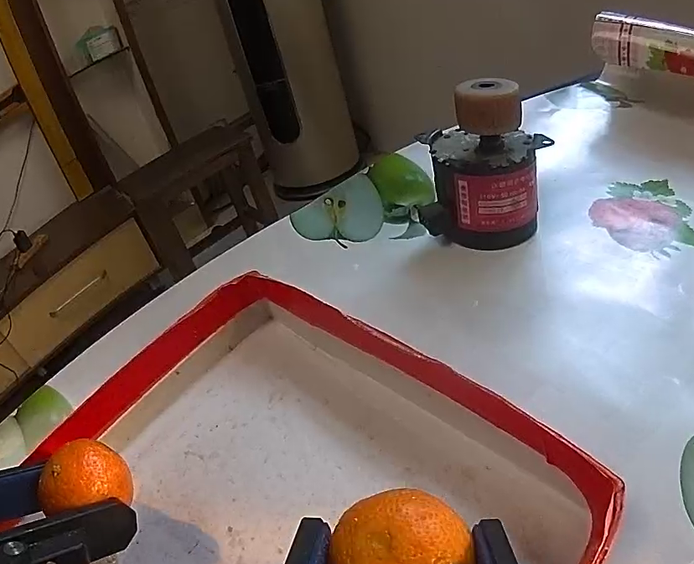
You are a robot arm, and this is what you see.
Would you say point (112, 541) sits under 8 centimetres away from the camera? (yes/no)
no
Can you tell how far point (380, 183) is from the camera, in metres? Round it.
Depth: 0.33 metres.
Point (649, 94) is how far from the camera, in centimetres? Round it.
40 centimetres from the camera.
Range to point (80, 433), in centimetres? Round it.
Approximately 21 centimetres.
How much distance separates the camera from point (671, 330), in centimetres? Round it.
Looks like 21 centimetres.
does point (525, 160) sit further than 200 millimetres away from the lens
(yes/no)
yes
